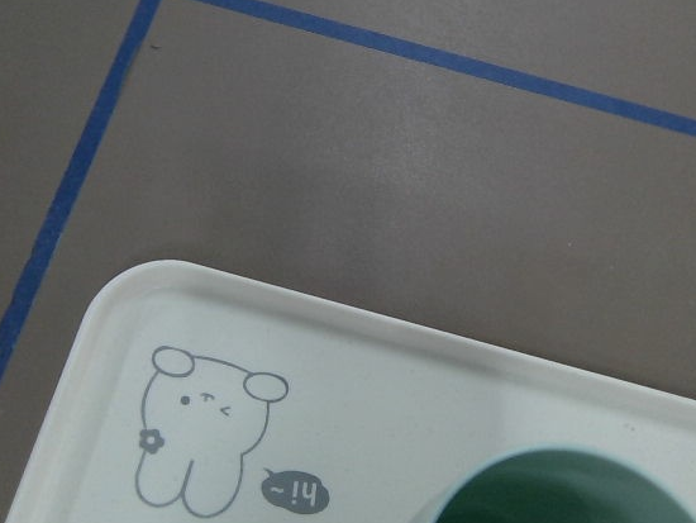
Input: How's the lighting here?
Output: It's fairly dim and soft, with a faint glare patch on the brownish surface.
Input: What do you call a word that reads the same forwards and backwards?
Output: A palindrome
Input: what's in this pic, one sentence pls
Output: Part of a white tray with a cartoon animal printed on it and a green round container at the lower right, on a brownish surface with blue tape lines.
Input: Point (29, 518) further away than point (192, 52)?
Output: no
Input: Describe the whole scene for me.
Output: A white tray with rounded corners sits on a grey-brown surface marked with strips of blue tape. The tray has a grey line drawing of a winking cartoon animal with a speech bubble. A green round container, cut off by the bottom edge of the photo, is on or above the tray.
